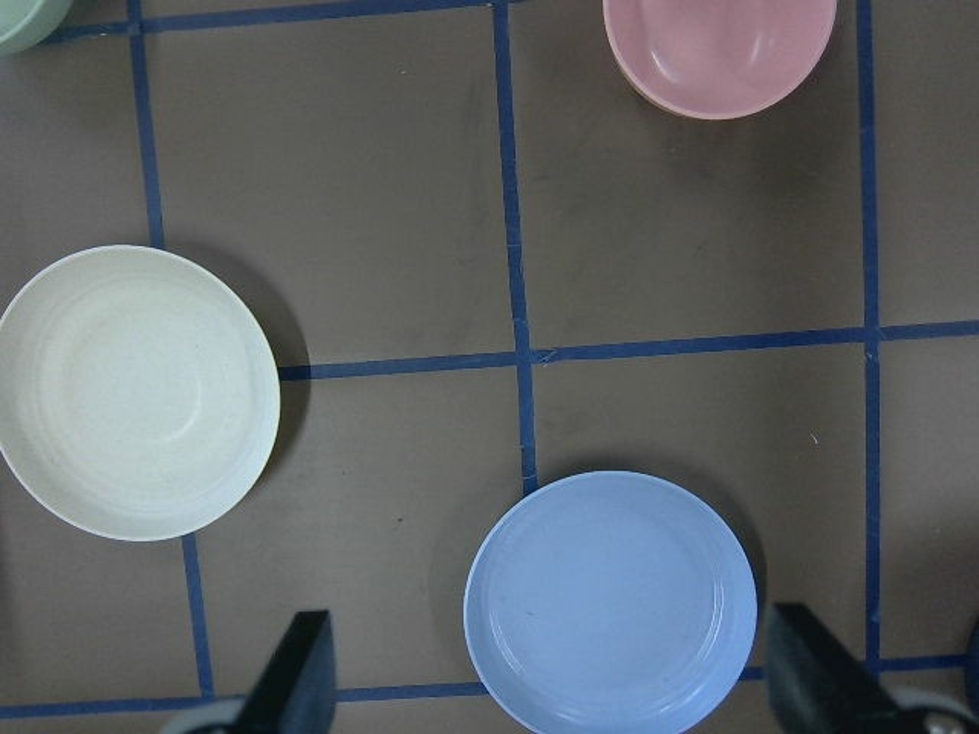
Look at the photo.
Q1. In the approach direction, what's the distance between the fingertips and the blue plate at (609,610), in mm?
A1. Still 339 mm.

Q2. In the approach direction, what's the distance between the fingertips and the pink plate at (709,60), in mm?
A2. Still 327 mm.

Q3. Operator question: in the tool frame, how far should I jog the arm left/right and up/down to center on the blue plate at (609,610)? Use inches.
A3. The sideways and vertical offset from the gripper's axis to the blue plate at (609,610) is 2.8 in to the right and 5.9 in down.

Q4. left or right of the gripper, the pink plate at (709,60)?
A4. Right for the pink plate at (709,60).

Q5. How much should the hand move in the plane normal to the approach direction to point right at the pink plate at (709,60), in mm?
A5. It's 129 mm to the right and 231 mm up in the gripper's frame.

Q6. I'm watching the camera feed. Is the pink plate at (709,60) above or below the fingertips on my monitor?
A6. In the 2D image, the pink plate at (709,60) is above the fingertips.

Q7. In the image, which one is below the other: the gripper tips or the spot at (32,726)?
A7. The spot at (32,726) appears below the gripper tips in the image.

